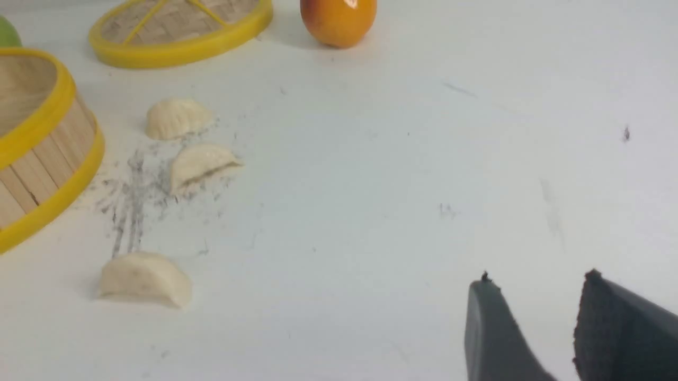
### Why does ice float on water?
Ice floats because it is less dense than liquid water.

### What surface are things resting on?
A scuffed white tabletop.

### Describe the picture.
Three pale dumpling-shaped pieces lie on a marked white surface near a round yellow-rimmed basket and its lid, with a shiny orange object at the top and dark gripper fingers at the lower right.

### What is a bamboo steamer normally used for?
It is used to cook food such as dumplings with steam.

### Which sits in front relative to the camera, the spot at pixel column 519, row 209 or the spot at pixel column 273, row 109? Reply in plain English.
The spot at pixel column 519, row 209 is closest.

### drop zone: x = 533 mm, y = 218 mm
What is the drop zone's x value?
The drop zone's x value is 533 mm.

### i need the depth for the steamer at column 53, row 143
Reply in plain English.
Around 331 mm.

